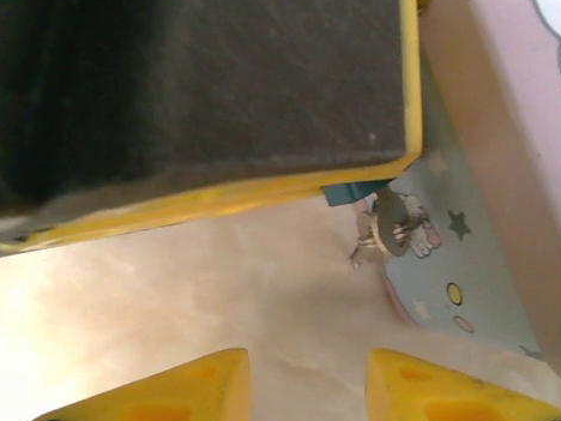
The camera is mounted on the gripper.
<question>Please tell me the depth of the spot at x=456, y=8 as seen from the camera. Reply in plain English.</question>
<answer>In this image, the depth of the spot at x=456, y=8 is roughly 6.6 cm.</answer>
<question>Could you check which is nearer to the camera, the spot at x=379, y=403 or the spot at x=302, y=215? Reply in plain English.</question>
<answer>When the spot at x=379, y=403 and the spot at x=302, y=215 are compared by distance to the camera, the closer is the spot at x=379, y=403.</answer>
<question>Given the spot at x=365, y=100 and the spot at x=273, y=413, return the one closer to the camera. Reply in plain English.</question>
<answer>Between the spot at x=365, y=100 and the spot at x=273, y=413, the one that comes first in depth is the spot at x=365, y=100.</answer>
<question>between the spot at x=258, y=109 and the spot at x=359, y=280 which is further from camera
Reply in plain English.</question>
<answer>Seen from the camera, of the spot at x=258, y=109 and the spot at x=359, y=280 the further one is the spot at x=359, y=280.</answer>
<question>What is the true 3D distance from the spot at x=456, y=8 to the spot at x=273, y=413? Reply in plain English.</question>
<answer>The real-world distance between the spot at x=456, y=8 and the spot at x=273, y=413 is approximately 10.9 cm.</answer>
